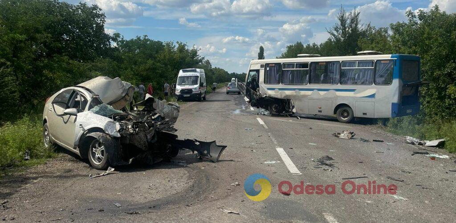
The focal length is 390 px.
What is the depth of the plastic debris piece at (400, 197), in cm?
590.6
